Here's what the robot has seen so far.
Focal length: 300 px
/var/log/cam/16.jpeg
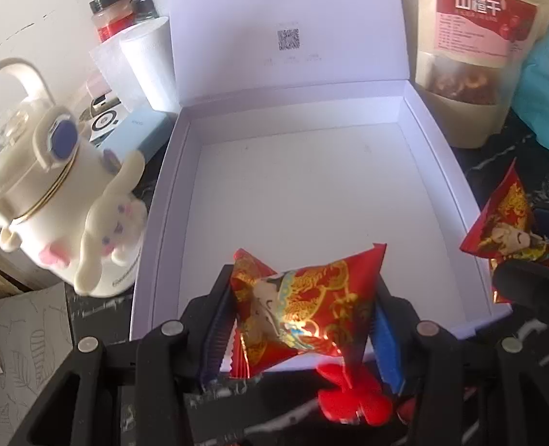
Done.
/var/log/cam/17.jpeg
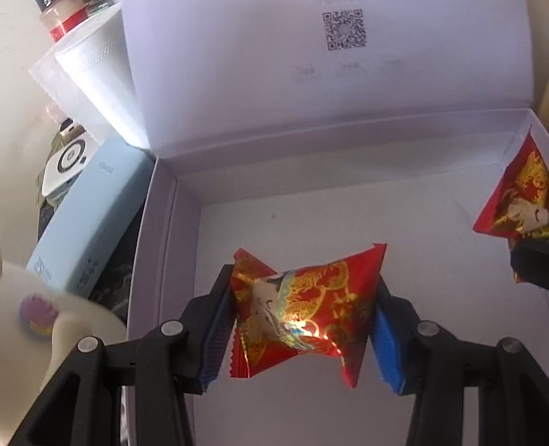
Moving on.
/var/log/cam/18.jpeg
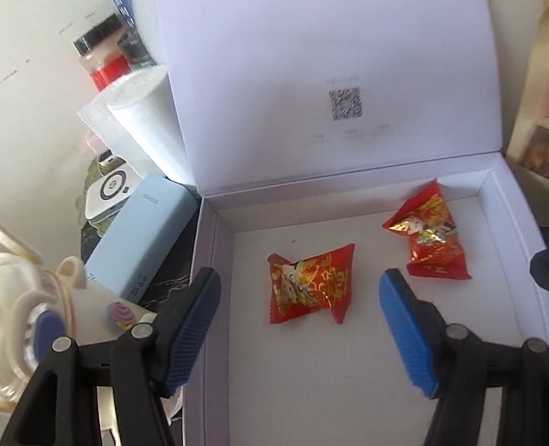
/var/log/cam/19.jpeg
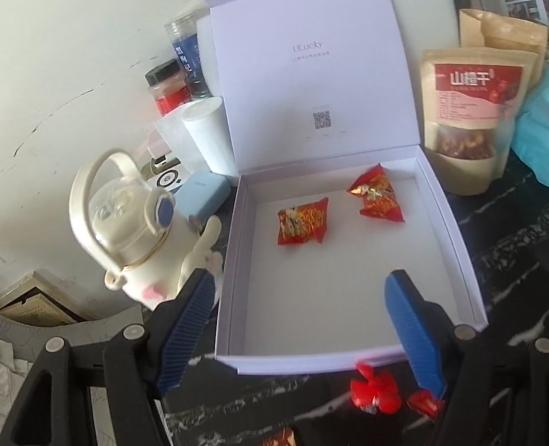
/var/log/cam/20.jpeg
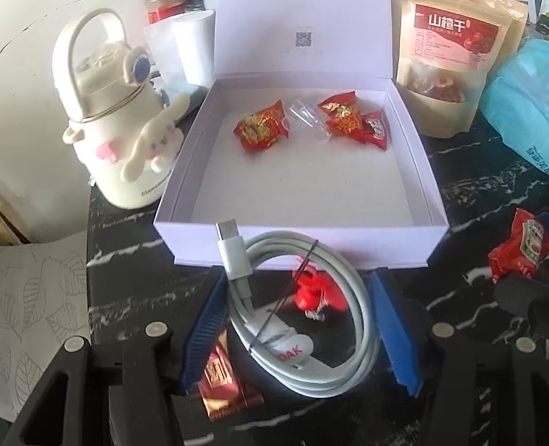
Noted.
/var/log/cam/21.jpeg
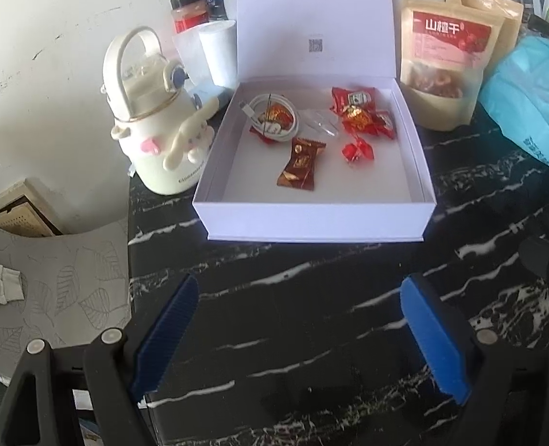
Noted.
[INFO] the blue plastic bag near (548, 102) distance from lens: 221 mm
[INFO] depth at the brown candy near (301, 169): 326 mm
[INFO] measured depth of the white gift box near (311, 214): 252 mm
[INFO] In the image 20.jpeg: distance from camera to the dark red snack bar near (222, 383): 183 mm
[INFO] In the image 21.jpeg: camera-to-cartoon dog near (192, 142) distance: 284 mm
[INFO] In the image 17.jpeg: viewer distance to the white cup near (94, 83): 144 mm
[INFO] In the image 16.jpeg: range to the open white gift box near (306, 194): 248 mm
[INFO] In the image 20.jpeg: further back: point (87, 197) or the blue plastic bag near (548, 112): point (87, 197)
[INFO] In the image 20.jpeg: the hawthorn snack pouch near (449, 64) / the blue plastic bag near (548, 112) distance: 139 mm
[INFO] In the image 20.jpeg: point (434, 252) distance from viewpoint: 238 mm
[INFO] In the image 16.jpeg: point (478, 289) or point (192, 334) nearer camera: point (192, 334)
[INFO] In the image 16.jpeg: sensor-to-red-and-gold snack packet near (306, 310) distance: 90 mm
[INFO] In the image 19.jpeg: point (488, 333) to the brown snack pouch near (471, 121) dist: 214 mm
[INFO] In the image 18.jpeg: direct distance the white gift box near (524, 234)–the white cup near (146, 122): 272 mm
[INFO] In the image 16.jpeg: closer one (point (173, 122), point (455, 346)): point (455, 346)
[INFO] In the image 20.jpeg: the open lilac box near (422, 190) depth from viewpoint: 233 mm
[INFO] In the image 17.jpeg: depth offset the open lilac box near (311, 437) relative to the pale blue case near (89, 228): -60 mm
